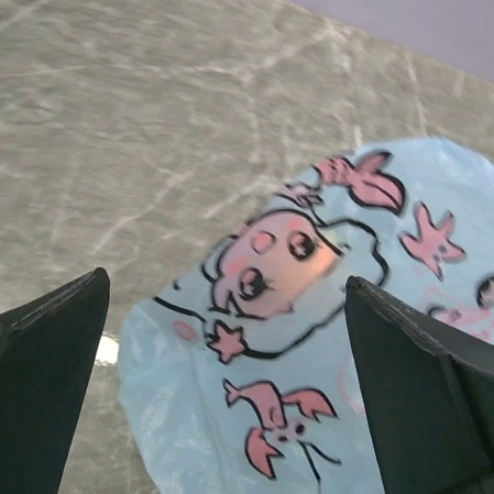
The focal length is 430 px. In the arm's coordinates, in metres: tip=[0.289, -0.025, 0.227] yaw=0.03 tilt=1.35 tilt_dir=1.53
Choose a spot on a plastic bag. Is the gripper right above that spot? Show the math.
Plastic bag: at (240, 395)
Where the gripper would land: (162, 358)
Offset right in the image ≈ 0.042 m
Offset up in the image ≈ -0.024 m
Image right, in the arm's axes = (cos(yaw), sin(yaw)) = (cos(0.03), sin(0.03)) = (1.000, 0.030)
Image up, in the arm's axes = (-sin(yaw), cos(yaw)) = (-0.030, 1.000)
Move = offset right × image right + offset up × image up = 0.042 × (1.000, 0.030) + (-0.024) × (-0.030, 1.000) = (0.043, -0.023) m
New position = tip + move = (0.289, -0.025) + (0.043, -0.023) = (0.332, -0.048) m
Length of the move = √(0.043² + (-0.023)²) = 0.049 m
Lined up (within 0.02 m)? 0.049 ≥ 0.02, so no
